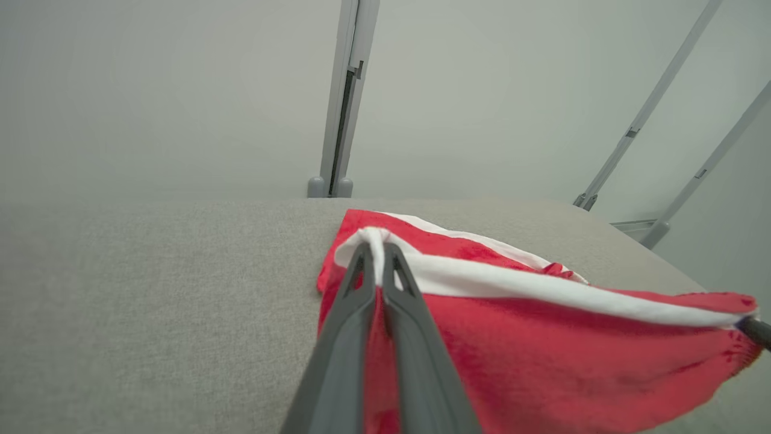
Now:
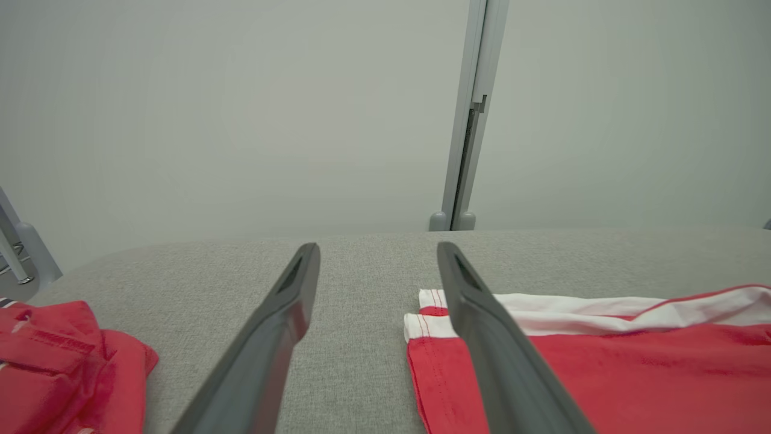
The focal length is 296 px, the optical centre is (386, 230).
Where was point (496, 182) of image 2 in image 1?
[372, 150]
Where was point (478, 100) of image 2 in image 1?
[355, 65]
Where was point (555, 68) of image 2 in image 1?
[427, 45]
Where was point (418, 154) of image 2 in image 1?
[293, 114]
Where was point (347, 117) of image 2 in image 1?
[207, 61]
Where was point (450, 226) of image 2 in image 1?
[329, 191]
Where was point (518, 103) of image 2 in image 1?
[393, 74]
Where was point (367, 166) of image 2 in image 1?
[235, 121]
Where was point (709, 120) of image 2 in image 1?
[545, 111]
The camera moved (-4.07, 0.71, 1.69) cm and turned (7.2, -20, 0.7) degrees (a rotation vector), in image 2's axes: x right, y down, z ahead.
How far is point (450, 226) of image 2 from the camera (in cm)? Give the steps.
Same point in image 1: (329, 191)
Lens distortion: small
Without the rotation = (329, 191) rotated by (-7.2, 20, -0.7) degrees = (433, 229)
Shift in x = 433 - 450 = -17 px
Pixels from centre = 433 - 386 = 47 px
Depth = (focal length × move right - pixels from centre × move ahead) / shift = (296 × (-4.07) - 47 × 1.69) / (-17) = (-1204.72 - 79.43) / (-17) = -1284.15 / (-17) = 75.5 cm
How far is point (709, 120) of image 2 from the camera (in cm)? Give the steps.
Same point in image 1: (545, 111)
Lens distortion: too large to triangulate
Depth ≈ 65.4 cm
